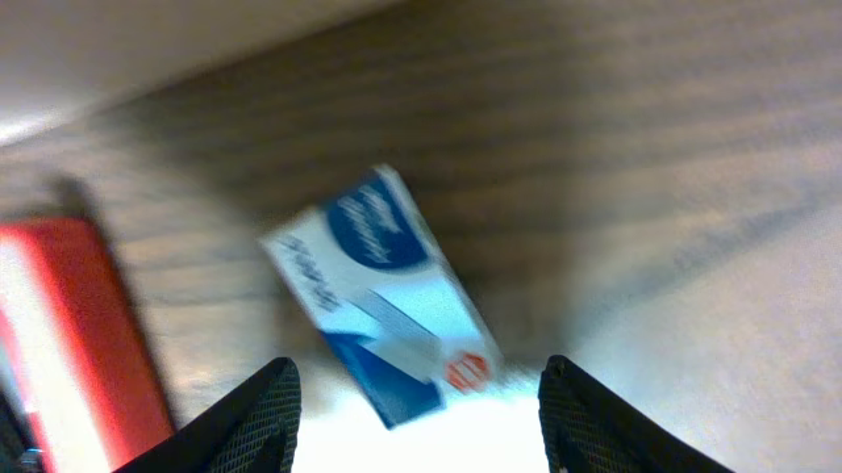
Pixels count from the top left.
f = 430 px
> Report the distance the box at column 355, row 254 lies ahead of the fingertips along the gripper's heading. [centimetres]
0.6cm
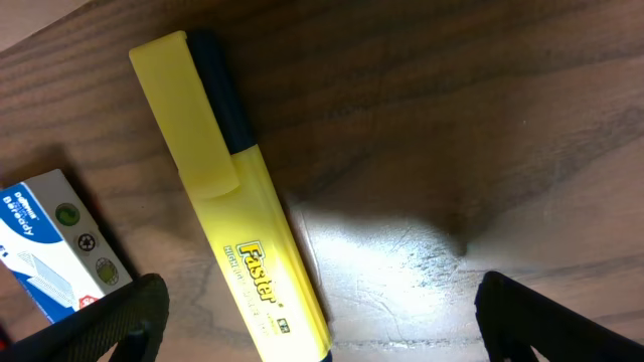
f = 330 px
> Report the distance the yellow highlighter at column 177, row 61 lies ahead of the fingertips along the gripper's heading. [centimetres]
1.5cm
